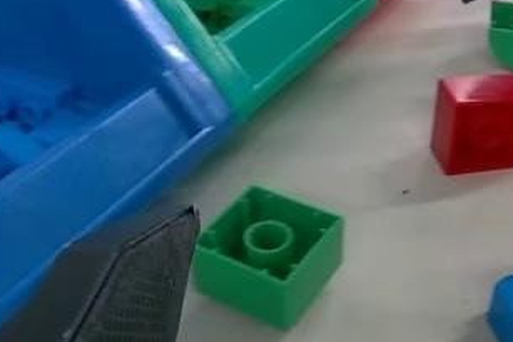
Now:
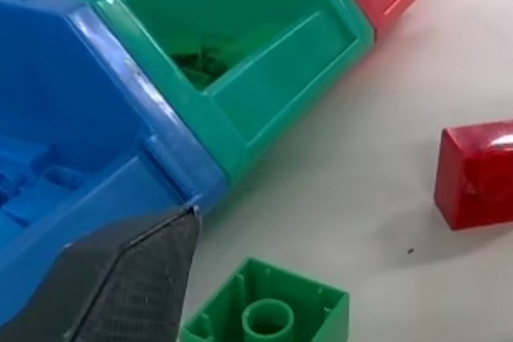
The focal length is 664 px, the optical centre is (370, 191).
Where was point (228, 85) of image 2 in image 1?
[239, 32]
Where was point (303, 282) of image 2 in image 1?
[301, 207]
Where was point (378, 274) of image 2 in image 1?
[373, 210]
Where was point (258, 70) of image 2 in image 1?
[267, 20]
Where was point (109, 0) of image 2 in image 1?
out of view
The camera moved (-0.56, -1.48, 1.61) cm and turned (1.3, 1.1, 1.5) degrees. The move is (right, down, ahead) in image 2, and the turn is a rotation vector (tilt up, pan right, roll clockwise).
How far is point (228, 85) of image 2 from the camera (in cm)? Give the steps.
Match in image 1: (239, 32)
Lens distortion: small
With the camera's turn undone = (239, 32) rotated by (-1.3, -1.1, -1.5) degrees = (222, 51)
Shift in y = 51 - 85 = -34 px
Pixels from centre = 51 - 191 = -140 px
Depth = (focal length · move down - pixels from centre · move ahead) / shift = (664 · (-1.48) - (-140) · 1.61) / (-34) = (-982.72 - (-225.4)) / (-34) = -757.32 / (-34) = 22.3 cm
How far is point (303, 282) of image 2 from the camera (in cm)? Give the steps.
Match in image 1: (301, 207)
Lens distortion: small
With the camera's turn undone = (301, 207) rotated by (-1.3, -1.1, -1.5) degrees = (289, 224)
Shift in y = 224 - 282 = -58 px
Pixels from centre = 224 - 191 = 33 px
Depth = (focal length · move down - pixels from centre · move ahead) / shift = (664 · (-1.48) - 33 · 1.61) / (-58) = (-982.72 - 53.13) / (-58) = -1035.85 / (-58) = 17.9 cm
